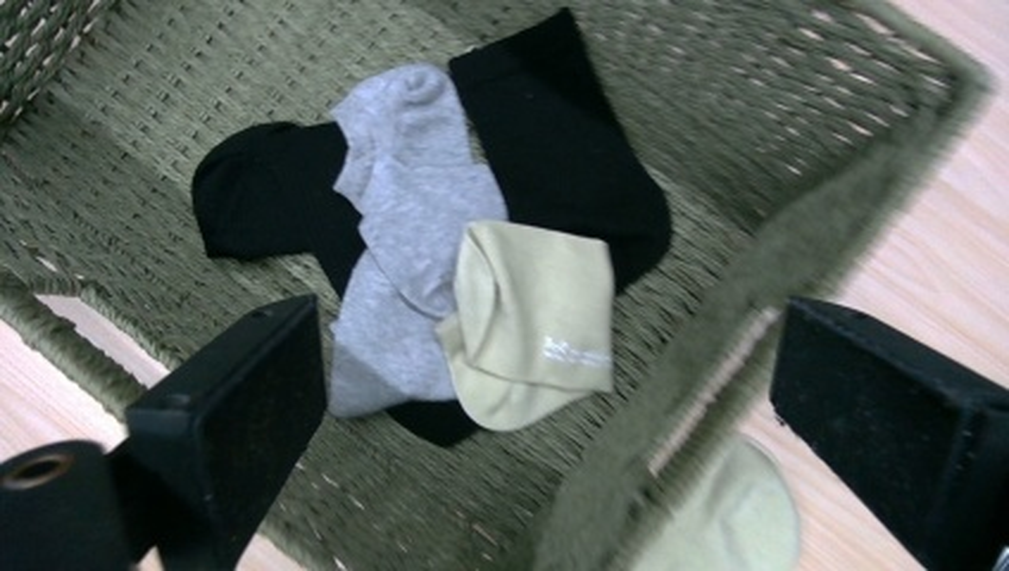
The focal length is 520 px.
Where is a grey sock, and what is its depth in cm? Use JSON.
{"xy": [410, 215], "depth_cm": 25.9}
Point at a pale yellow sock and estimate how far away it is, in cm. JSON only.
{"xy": [536, 322], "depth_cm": 25.2}
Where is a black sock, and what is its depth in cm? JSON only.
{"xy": [560, 132], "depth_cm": 27.6}
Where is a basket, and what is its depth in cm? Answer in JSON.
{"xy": [762, 274], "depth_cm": 21.9}
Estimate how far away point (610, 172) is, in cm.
27.4
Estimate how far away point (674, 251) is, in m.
0.276
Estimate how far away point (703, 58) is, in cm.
23.5
